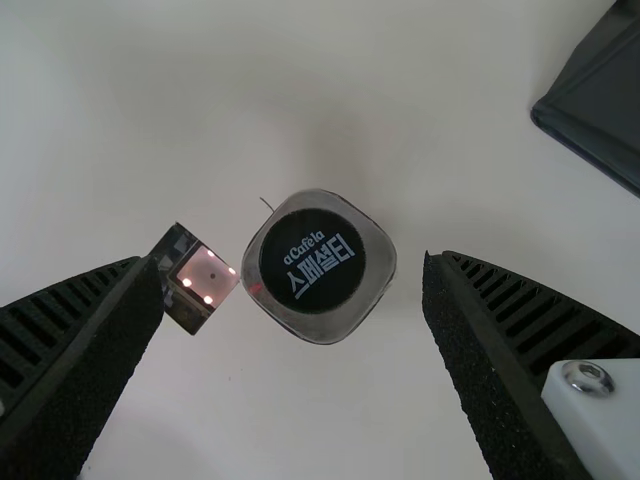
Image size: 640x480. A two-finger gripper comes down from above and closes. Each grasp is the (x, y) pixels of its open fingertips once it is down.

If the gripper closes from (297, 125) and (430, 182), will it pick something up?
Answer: No

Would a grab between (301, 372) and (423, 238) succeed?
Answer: No

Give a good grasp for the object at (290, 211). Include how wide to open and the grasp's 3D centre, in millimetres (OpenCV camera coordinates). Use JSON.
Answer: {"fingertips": [[265, 343], [376, 202]], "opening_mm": 79, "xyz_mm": [0, 14, 175]}

